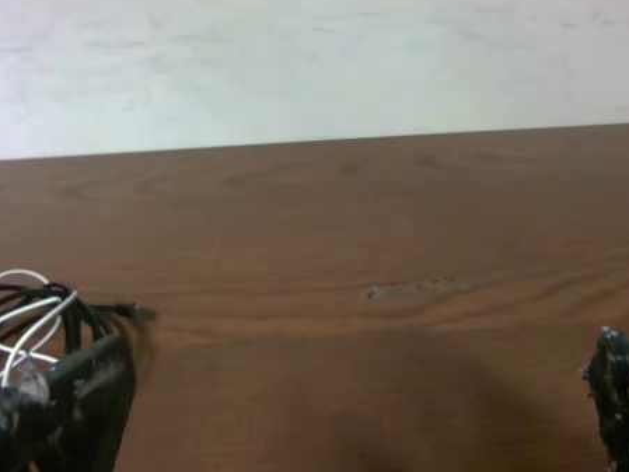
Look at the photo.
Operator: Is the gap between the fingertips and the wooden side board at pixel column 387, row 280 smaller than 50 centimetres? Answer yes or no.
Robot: yes
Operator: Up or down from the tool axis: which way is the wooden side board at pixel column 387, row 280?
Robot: down
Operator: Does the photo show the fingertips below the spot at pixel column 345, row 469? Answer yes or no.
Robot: no
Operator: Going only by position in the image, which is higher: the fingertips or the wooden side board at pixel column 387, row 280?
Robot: the wooden side board at pixel column 387, row 280
